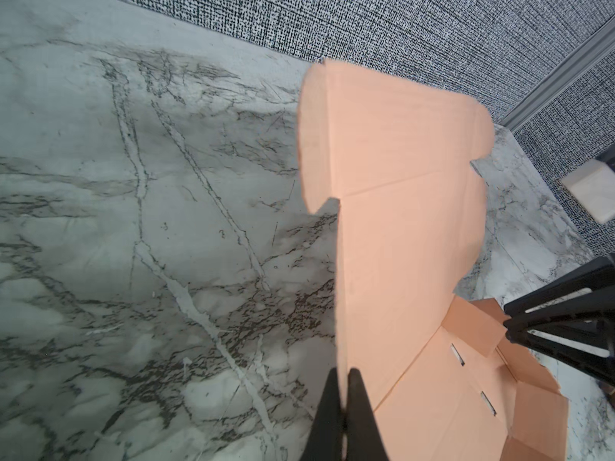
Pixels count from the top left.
**depth from camera for the surface at <512, 413>
Use m. Reply in plain English.**
The depth of the surface at <512, 413> is 0.204 m.

**dist the surface at <414, 153> to the surface at <346, 136>? Use m. Reply in plain English.**
In the real scene, the surface at <414, 153> and the surface at <346, 136> are separated by 0.054 m, point to point.

**What's the distance to the surface at <68, 346> from the camera position? Use m. Reply in plain English.**
The surface at <68, 346> appears at a camera distance of 0.140 m.

**Depth check: which is nearer the camera, the surface at <418, 302> or the surface at <346, 136>? Reply in plain English.**
In this photo, of the surface at <418, 302> and the surface at <346, 136>, the one closer to the camera is the surface at <346, 136>.

